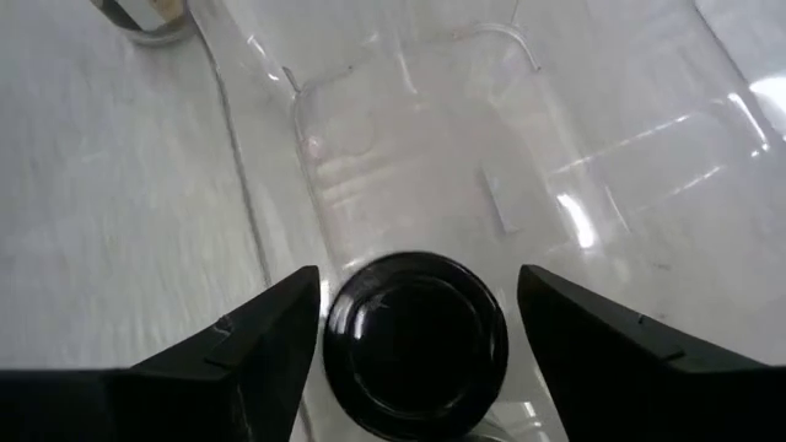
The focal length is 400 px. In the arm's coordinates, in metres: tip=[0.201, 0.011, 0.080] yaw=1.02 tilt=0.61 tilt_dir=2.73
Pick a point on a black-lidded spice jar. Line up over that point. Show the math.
Black-lidded spice jar: at (416, 344)
Where the gripper would land: (429, 288)
Gap right in the picture ≈ -0.004 m
Gap up in the picture ≈ -0.014 m
Picture right, in the arm's axes = (cos(yaw), sin(yaw)) = (cos(1.02), sin(1.02)) = (0.523, 0.852)
Picture up, in the arm's axes = (-sin(yaw), cos(yaw)) = (-0.852, 0.523)
Move = gap right × picture right + gap up × picture up = -0.004 × (0.523, 0.852) + (-0.014) × (-0.852, 0.523) = (0.010, -0.011) m
Target = tip + move = (0.201, 0.011) + (0.010, -0.011) = (0.211, 0.000) m
Distance to move = √(0.010² + (-0.011)²) = 0.015 m
Lined up before moving (within 0.02 m)? 0.015 < 0.02, so yes
